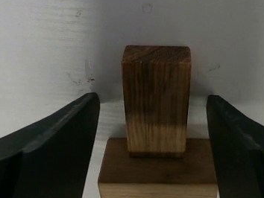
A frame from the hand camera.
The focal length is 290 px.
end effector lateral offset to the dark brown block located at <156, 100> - right: 0.3 cm
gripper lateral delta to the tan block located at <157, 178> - right: 0.3 cm
